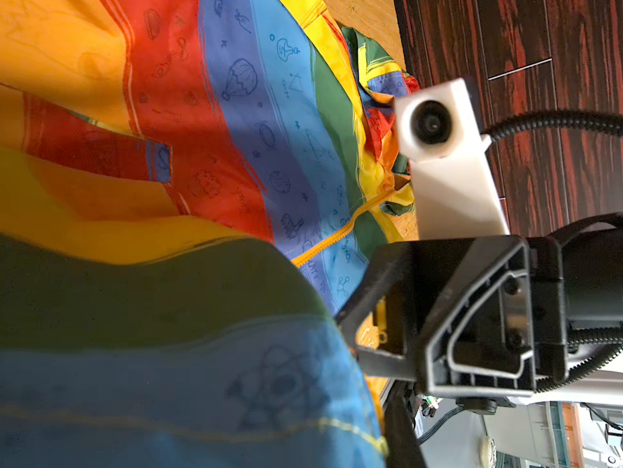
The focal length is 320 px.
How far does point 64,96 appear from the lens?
0.570 feet

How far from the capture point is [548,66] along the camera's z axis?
0.520m

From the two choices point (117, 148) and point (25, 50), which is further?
point (117, 148)

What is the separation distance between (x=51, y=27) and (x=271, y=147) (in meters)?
0.131

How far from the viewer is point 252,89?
0.852 ft

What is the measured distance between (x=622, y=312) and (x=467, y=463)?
66.9 cm

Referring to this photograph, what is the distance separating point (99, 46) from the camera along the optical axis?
0.180 m

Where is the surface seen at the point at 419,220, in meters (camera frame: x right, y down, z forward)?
(0.061, -0.007, 0.171)

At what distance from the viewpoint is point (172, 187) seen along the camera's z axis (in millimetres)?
212

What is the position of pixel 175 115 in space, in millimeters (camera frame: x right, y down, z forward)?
(-80, -69, 221)

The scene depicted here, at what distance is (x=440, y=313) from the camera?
10.1 cm

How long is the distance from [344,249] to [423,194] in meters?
0.176

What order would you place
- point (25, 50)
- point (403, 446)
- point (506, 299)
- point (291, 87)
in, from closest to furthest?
point (403, 446) < point (506, 299) < point (25, 50) < point (291, 87)

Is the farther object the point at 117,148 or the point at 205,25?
the point at 205,25

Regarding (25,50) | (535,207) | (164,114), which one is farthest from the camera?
(535,207)

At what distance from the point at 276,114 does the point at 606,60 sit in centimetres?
59.3

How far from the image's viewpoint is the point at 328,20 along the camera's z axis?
357 mm

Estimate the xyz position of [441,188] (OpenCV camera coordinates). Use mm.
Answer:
(69, -22, 160)

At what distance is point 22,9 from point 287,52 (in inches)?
6.49

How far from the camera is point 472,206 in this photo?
0.153m

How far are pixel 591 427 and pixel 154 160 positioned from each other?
988 mm

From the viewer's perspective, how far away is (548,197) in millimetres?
573
